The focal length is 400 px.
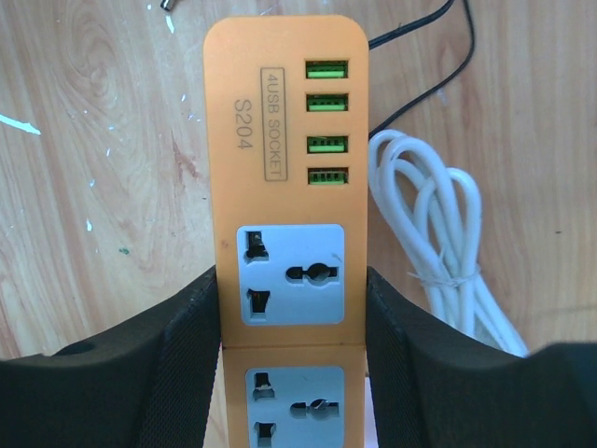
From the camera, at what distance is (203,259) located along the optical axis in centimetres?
24.6

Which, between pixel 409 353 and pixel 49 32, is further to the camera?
pixel 49 32

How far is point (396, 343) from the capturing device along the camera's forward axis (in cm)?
8.6

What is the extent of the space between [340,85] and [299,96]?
12 millimetres

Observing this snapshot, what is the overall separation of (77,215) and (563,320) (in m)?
0.307

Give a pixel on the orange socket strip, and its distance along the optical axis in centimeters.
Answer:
[287, 187], 11.9 centimeters

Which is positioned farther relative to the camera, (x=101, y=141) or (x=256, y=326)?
(x=101, y=141)

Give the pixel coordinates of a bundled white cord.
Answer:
(437, 215)

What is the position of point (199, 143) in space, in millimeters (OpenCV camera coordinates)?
(-56, -46, 229)

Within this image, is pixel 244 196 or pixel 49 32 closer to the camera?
pixel 244 196

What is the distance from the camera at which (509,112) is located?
218mm

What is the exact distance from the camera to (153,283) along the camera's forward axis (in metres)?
0.251

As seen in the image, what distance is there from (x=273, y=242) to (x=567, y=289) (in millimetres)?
213

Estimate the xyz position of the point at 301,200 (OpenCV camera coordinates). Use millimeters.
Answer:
(1, -7, 120)

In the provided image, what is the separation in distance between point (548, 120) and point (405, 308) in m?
0.182

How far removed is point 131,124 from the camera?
0.228 m

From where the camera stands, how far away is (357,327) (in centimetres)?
13.3

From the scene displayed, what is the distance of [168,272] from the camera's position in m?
0.249

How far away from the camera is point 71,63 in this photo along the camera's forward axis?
0.222 metres
